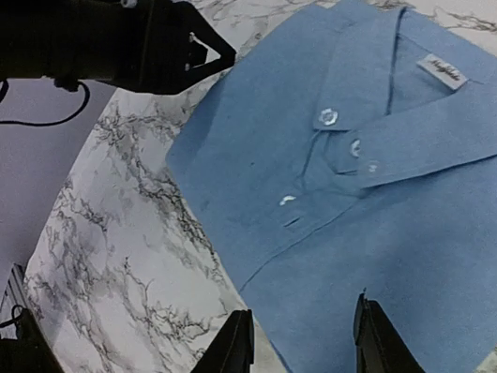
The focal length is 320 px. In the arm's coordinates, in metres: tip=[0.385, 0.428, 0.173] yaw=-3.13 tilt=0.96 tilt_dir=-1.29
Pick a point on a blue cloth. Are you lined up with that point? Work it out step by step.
Blue cloth: pixel (332, 157)
Going straight down, the gripper lands at: (369, 311)
Gap right in the picture ≈ -0.004 m
Gap up in the picture ≈ 0.098 m
Picture right, in the arm's axes = (cos(yaw), sin(yaw)) = (cos(-3.13), sin(-3.13)) = (-1.000, -0.012)
Picture up, in the arm's axes = (-sin(yaw), cos(yaw)) = (0.012, -1.000)
Move = gap right × picture right + gap up × picture up = -0.004 × (-1.000, -0.012) + 0.098 × (0.012, -1.000) = (0.005, -0.098) m
Target = tip + move = (0.385, 0.428) + (0.005, -0.098) = (0.390, 0.330) m
Distance to move = √(0.005² + (-0.098)²) = 0.098 m
Lined up (within 0.02 m)? 0.098 ≥ 0.02, so no
